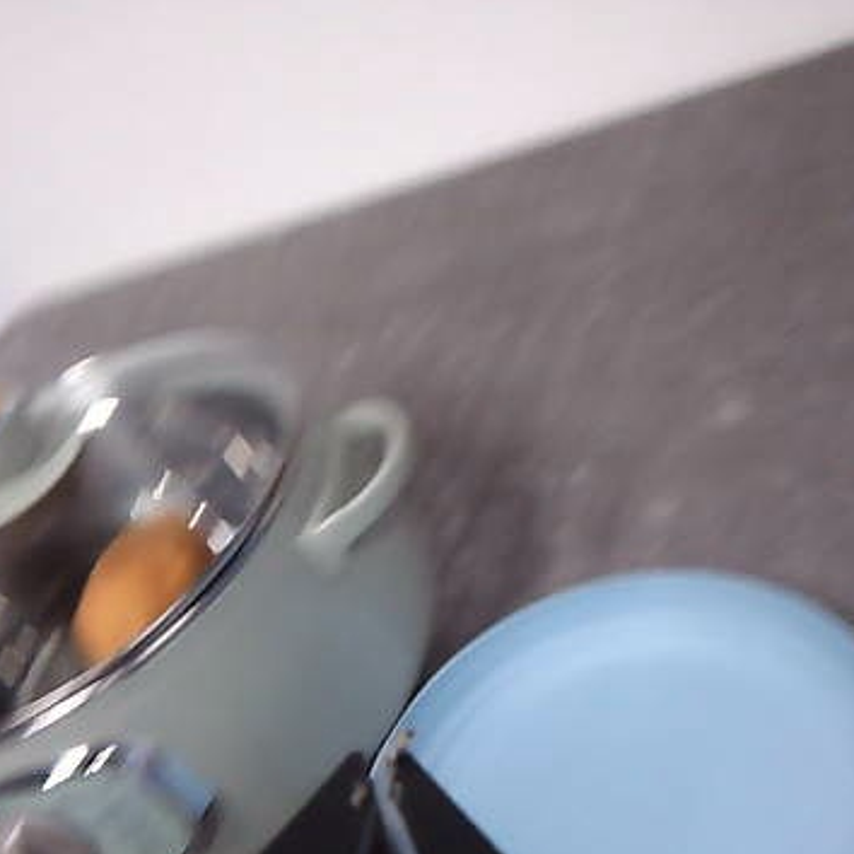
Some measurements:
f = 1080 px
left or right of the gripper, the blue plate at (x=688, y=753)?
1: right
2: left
1
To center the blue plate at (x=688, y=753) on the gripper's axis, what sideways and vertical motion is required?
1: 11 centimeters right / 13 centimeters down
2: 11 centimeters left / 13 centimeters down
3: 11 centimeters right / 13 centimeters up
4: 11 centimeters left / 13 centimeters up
1
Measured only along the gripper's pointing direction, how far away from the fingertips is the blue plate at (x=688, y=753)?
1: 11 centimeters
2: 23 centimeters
2
